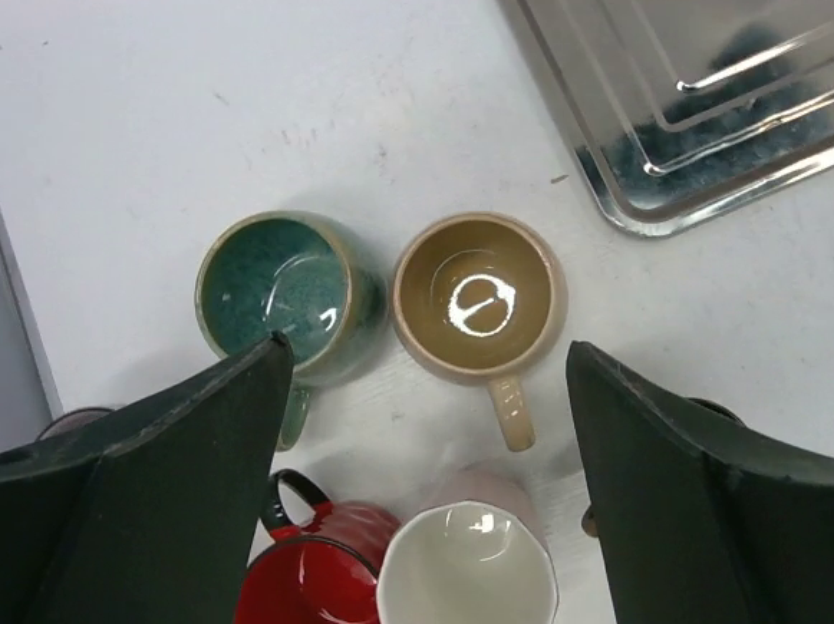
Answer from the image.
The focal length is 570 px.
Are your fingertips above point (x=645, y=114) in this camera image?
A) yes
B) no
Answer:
B
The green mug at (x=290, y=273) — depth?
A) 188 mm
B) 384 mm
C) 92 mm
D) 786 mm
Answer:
B
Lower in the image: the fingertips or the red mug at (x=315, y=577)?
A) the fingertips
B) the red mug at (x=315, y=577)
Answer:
B
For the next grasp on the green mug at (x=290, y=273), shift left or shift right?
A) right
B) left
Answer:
B
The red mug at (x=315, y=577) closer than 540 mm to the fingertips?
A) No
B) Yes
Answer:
B
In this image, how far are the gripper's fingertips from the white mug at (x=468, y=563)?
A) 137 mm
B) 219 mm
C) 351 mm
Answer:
B
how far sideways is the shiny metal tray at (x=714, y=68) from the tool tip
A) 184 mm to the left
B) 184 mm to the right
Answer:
B
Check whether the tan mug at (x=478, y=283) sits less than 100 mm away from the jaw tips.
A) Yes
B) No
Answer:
B
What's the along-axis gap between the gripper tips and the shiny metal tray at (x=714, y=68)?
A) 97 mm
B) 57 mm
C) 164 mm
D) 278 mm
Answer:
D
